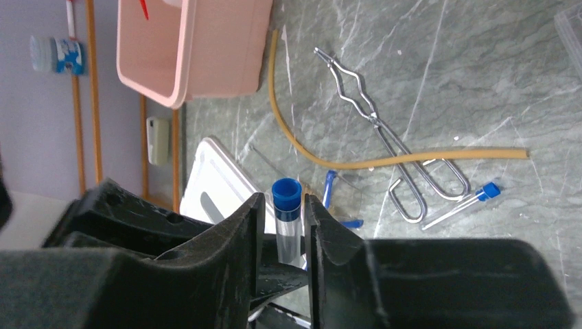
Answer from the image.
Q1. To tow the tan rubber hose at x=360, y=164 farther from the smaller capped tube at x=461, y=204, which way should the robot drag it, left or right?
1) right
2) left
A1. 2) left

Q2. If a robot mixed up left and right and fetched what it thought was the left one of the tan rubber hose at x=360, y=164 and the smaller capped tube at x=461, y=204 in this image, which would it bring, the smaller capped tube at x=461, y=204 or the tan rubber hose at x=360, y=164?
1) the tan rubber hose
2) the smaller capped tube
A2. 2) the smaller capped tube

